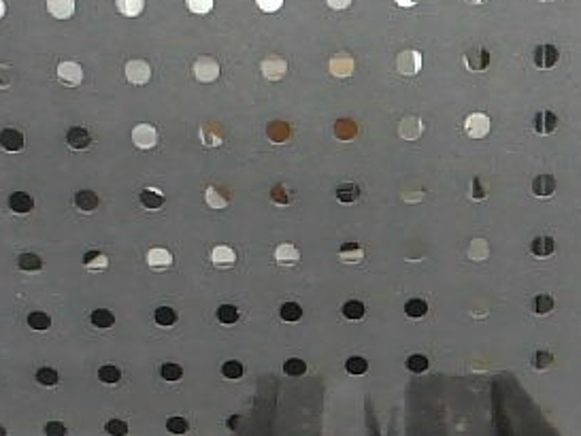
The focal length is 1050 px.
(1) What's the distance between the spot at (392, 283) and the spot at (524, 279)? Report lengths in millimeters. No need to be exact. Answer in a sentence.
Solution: It's about 33 millimetres.
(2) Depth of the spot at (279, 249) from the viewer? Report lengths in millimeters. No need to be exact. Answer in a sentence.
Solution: Its depth is about 265 millimetres.
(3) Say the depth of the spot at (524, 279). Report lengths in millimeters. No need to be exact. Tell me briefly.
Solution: Maybe 261 millimetres.
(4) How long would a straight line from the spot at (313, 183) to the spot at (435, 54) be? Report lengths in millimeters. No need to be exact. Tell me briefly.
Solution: Estimated: 43 millimetres.
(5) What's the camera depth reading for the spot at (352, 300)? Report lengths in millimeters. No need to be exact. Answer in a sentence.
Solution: That's 272 millimetres.
